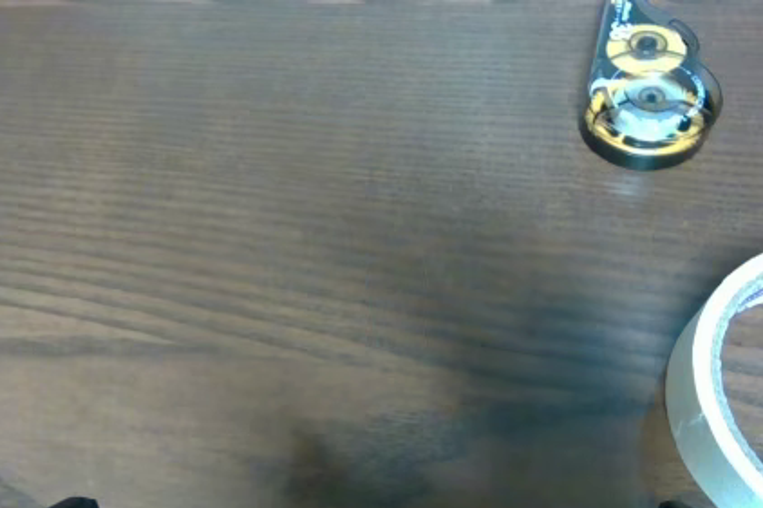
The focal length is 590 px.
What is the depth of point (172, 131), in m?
0.254
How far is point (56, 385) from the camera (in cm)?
20.7
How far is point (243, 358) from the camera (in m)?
0.202
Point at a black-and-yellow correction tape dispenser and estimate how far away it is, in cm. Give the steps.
Location: (657, 98)
Edge pixels: (589, 73), (720, 102)
Apparent size = √((720 − 589)² + (102 − 73)²) = 134 px
Real size ≈ 4.7 cm
Distance from the camera = focal length × real size / apparent size = 590 × 4.7 / 134 = 20.7 cm
